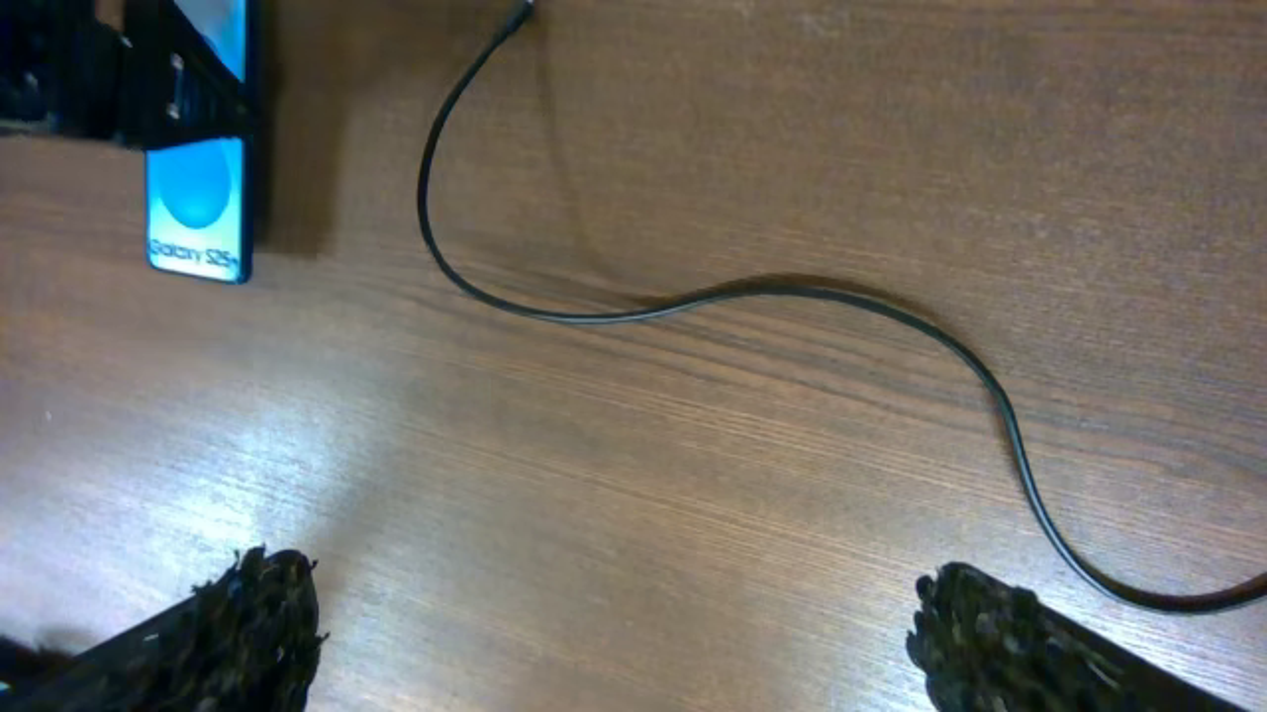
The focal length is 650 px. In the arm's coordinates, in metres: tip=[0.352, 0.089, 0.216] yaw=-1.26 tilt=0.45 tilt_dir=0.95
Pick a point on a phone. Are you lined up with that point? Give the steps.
Phone: at (200, 238)
Going straight down, the gripper lands at: (758, 393)
Error right in the image: about -0.304 m
Error up in the image: about 0.079 m
Image right, in the arm's axes = (cos(yaw), sin(yaw)) = (cos(-1.26), sin(-1.26)) = (0.306, -0.952)
Image up, in the arm's axes = (-sin(yaw), cos(yaw)) = (0.952, 0.306)
Move = error right * image right + error up * image up = -0.304 * (0.306, -0.952) + 0.079 * (0.952, 0.306) = (-0.018, 0.314) m
Target = tip + move = (0.352, 0.089) + (-0.018, 0.314) = (0.334, 0.403) m
Length of the move = sqrt((-0.018)^2 + 0.314^2) = 0.315 m
Lined up (within 0.02 m)? 0.315 >= 0.02, so no
